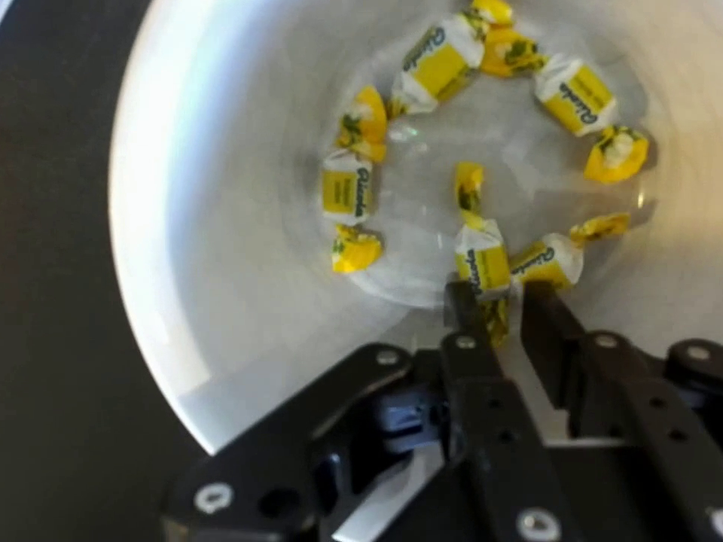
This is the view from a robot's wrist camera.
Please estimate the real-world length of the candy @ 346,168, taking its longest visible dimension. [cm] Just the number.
2
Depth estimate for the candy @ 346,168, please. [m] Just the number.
0.16
